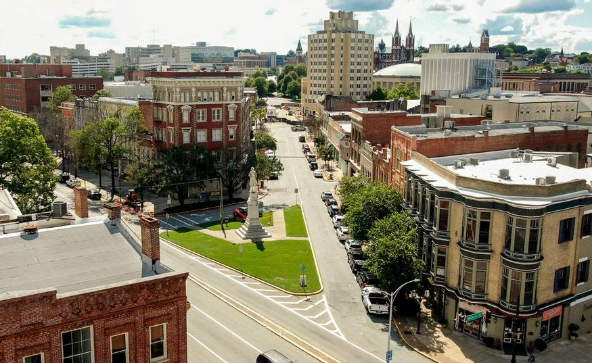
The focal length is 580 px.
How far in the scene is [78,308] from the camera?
2147cm

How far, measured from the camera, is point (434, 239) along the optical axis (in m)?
43.4

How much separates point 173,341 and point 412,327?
23.7m

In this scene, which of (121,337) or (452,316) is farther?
(452,316)

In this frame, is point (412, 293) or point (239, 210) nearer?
point (412, 293)

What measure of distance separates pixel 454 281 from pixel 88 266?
27.2 m

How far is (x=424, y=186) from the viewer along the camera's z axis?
46865 millimetres

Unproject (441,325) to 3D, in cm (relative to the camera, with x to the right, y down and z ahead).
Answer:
(1083, 1073, 4339)

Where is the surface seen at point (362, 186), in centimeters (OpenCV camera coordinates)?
(705, 51, 6197)

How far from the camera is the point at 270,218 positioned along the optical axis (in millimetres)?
74027

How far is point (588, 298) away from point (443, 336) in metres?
11.2

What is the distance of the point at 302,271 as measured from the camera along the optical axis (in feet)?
175

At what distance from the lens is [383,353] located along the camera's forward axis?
129 feet

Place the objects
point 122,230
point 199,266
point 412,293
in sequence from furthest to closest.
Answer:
point 199,266 → point 412,293 → point 122,230

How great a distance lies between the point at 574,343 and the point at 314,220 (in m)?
36.9

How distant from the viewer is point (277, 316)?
45.2 m

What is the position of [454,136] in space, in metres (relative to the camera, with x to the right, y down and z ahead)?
(15.50, -4.41, 56.77)

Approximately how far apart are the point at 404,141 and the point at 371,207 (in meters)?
9.47

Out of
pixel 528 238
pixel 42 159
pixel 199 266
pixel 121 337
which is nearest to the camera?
pixel 121 337

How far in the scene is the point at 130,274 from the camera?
2440 cm

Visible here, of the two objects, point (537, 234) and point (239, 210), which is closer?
point (537, 234)

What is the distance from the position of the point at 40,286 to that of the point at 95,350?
326 cm

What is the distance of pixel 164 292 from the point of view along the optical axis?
76.4 feet
